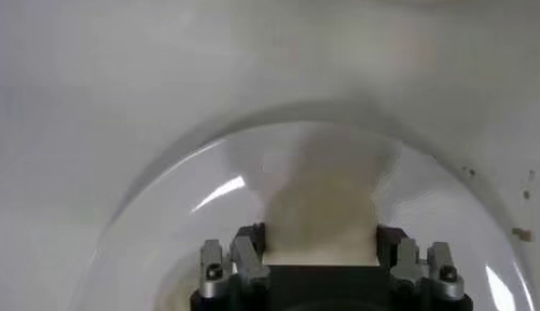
In this image, which is closer: pixel (x=426, y=273) or pixel (x=539, y=225)?
Pixel (x=426, y=273)
Let me know the depth of pixel (x=490, y=77).
26.4 centimeters
What's the camera's distance to pixel (x=484, y=203)?
25.4 centimeters
I'd like to know the distance between pixel (x=490, y=77) and pixel (x=427, y=239).
13.7 centimeters
Measure the straight-line distance from pixel (x=426, y=273) to pixel (x=464, y=96).
16.6 centimeters
please estimate depth for pixel (x=427, y=239)
24.9 centimeters
Next, the distance between pixel (x=177, y=257) and pixel (x=484, y=203).
23.0 centimeters
